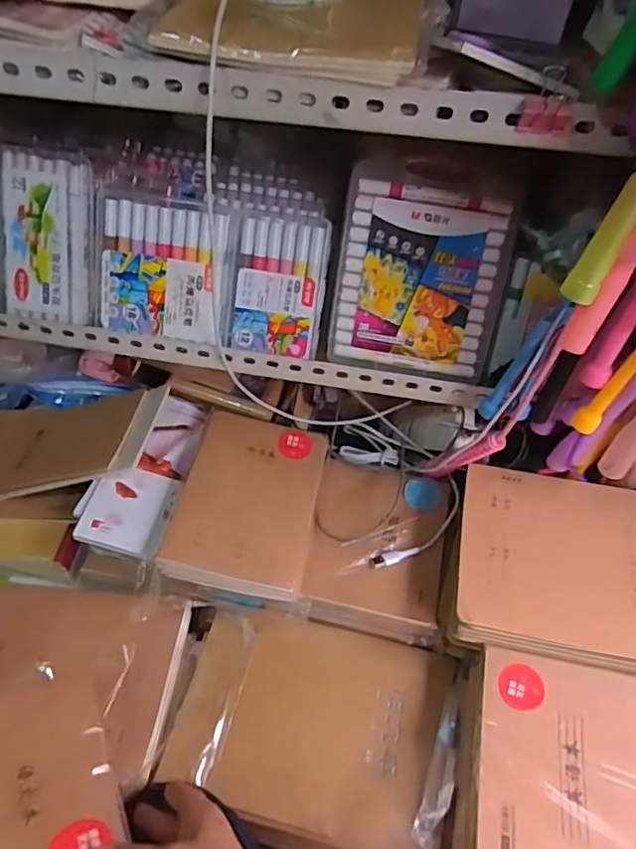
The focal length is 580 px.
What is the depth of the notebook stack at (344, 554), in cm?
66.8
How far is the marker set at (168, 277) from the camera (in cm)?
61.5
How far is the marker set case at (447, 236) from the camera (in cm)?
59.1
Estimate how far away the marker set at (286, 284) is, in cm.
61.2
